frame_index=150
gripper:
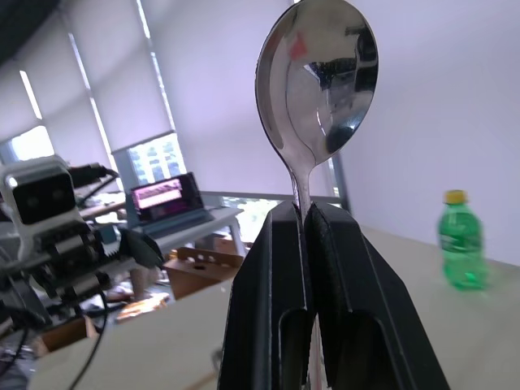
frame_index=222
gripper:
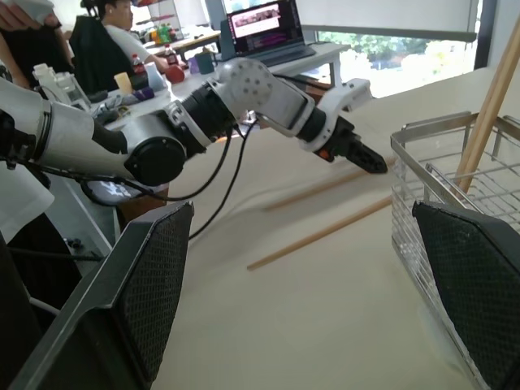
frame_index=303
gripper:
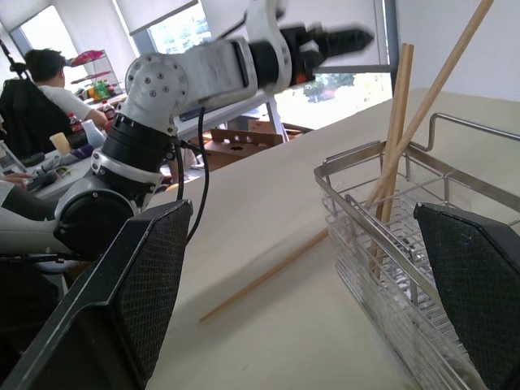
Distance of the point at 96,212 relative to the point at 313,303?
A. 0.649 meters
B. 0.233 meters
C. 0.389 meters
B
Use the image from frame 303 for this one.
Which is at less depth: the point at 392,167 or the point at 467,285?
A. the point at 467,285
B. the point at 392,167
A
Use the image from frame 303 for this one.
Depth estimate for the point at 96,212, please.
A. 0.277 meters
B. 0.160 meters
A
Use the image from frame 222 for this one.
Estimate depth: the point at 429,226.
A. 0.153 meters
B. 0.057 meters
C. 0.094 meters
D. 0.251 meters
C
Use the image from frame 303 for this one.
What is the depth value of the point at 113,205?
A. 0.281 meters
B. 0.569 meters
A
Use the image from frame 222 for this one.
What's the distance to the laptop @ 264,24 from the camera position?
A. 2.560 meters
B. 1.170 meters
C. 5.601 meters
B
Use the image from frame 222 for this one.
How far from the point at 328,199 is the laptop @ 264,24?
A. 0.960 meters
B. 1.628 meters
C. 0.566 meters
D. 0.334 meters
A
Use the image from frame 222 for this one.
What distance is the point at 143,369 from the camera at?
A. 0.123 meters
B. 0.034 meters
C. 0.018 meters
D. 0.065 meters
D
